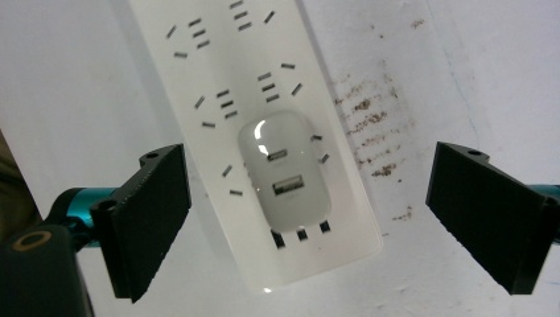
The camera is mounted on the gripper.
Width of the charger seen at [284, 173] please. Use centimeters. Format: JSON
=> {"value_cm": 3.9}
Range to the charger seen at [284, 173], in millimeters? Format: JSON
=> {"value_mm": 164}
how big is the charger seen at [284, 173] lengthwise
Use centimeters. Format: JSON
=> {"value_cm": 6.7}
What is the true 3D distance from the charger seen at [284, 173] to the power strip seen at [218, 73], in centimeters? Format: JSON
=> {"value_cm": 6.7}
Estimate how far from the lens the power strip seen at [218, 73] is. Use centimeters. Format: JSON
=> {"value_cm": 16.0}
